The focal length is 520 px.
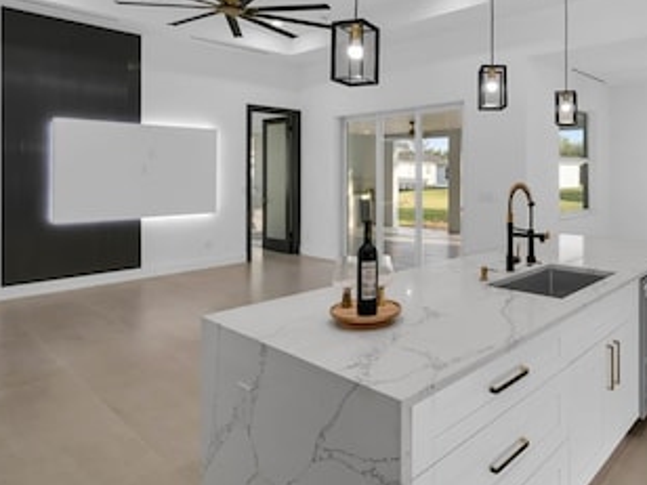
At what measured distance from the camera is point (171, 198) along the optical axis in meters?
7.20

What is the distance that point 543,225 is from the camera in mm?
5295

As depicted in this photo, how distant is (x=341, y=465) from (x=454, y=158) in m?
5.66

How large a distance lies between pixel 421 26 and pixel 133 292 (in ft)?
14.2

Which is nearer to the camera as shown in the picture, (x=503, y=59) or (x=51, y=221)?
(x=503, y=59)

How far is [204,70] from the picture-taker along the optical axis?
287 inches

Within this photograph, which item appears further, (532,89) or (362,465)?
(532,89)

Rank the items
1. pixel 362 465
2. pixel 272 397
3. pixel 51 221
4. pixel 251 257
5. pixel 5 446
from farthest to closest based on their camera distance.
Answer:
pixel 251 257, pixel 51 221, pixel 5 446, pixel 272 397, pixel 362 465

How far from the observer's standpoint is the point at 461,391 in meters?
1.40

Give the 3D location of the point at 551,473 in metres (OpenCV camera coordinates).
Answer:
(0.82, 0.81, 1.82)

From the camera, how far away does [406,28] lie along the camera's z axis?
18.3ft

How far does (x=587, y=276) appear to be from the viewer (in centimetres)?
252

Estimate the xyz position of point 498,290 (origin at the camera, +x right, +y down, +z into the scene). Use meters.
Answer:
(0.78, 0.21, 2.21)

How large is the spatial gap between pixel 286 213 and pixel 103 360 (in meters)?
4.78

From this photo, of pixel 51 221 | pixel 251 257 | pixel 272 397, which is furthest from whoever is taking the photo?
pixel 251 257

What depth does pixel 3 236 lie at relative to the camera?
6.25 m

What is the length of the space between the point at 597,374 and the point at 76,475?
2.36 metres

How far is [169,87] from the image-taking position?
7.04m

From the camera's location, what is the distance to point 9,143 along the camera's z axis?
6.14 m

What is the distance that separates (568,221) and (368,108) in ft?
10.3

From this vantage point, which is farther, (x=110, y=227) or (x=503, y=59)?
(x=110, y=227)

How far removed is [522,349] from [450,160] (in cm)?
529

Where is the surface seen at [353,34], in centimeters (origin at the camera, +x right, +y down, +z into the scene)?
(14, -92, 221)
